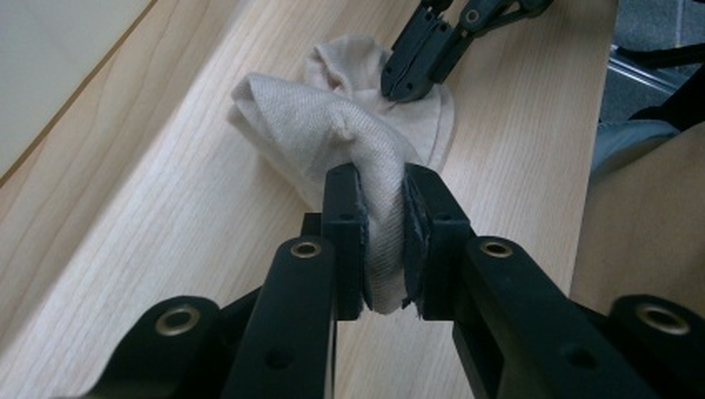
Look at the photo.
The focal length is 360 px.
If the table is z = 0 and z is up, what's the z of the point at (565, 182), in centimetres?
0 centimeters
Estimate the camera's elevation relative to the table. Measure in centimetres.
16 centimeters
